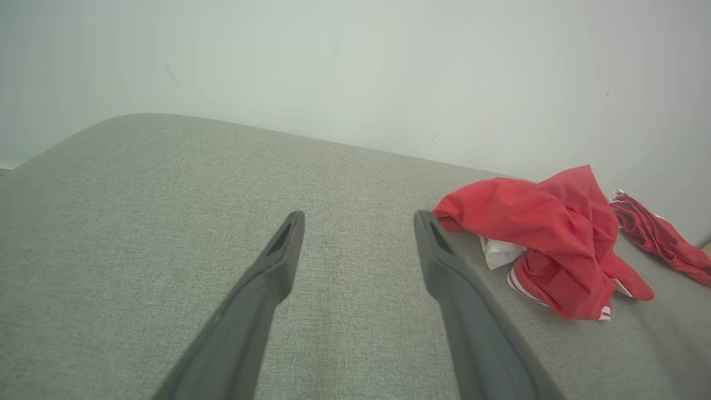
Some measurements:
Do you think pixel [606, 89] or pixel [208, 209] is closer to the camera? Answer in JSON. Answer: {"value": "pixel [208, 209]"}
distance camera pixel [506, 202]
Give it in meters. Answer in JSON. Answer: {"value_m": 0.252}
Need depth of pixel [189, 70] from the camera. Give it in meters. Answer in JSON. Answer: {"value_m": 0.542}
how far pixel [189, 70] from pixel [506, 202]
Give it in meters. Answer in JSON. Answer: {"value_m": 0.635}
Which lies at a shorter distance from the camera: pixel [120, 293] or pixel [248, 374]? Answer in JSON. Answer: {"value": "pixel [248, 374]"}
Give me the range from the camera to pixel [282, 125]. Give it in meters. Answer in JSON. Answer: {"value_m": 0.623}
